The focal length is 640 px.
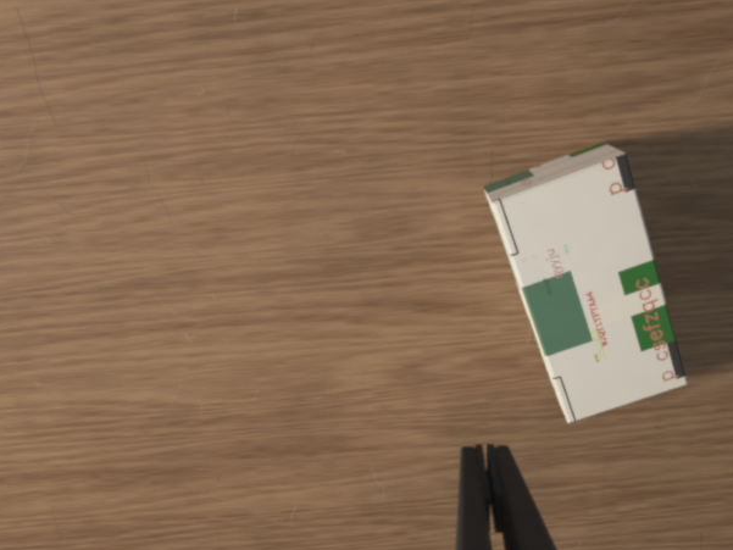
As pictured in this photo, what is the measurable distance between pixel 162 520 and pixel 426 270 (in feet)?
0.533

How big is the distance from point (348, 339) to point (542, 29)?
0.134m

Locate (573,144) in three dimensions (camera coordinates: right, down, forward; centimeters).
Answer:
(7.4, -4.7, 22.6)

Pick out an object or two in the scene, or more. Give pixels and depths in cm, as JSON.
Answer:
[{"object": "box", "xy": [588, 279], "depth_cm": 21.3}]

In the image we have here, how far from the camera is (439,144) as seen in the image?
0.229m

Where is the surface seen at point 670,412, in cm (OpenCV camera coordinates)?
(12.6, 5.7, 25.9)

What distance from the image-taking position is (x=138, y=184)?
0.790 feet

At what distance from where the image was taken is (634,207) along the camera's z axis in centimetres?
20.4

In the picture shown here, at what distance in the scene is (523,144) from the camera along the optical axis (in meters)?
0.227

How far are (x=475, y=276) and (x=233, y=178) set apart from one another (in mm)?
96

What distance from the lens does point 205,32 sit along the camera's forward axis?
0.727ft

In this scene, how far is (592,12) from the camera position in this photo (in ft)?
0.692

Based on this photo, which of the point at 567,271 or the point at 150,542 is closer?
the point at 567,271

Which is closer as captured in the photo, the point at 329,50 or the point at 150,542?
the point at 329,50

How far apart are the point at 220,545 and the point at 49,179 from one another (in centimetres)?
17.0

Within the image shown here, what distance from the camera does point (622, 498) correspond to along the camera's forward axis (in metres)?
0.274

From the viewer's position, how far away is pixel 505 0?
212mm
